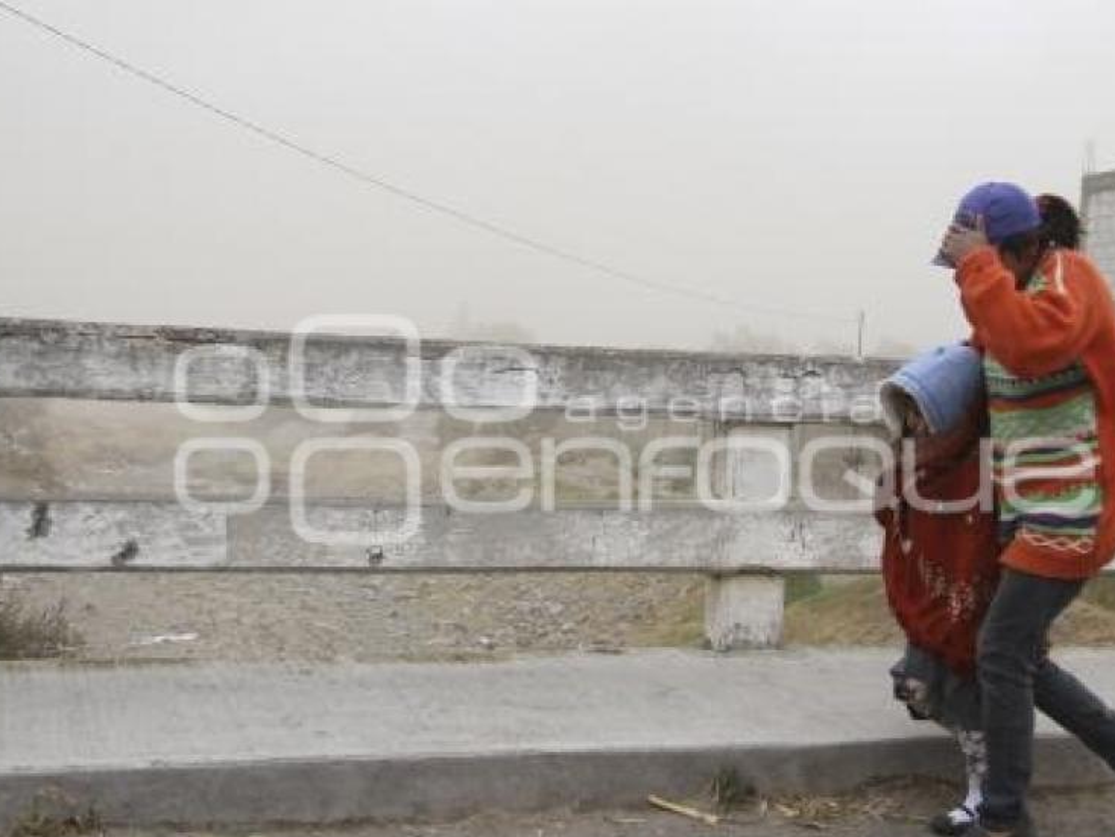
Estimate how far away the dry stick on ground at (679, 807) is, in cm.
375.4
